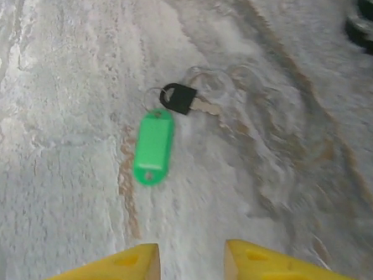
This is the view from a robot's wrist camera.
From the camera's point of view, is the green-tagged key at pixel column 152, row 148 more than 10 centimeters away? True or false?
true
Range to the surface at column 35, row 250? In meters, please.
0.209 meters
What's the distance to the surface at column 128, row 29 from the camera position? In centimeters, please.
23.1 centimeters
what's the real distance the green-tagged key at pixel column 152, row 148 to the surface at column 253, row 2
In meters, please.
0.118 meters
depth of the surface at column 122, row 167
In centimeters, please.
20.9 centimeters
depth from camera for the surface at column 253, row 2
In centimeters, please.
21.6 centimeters
